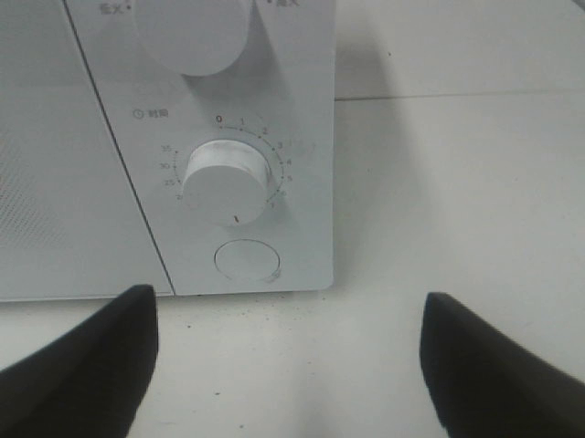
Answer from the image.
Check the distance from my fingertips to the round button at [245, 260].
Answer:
0.127 m
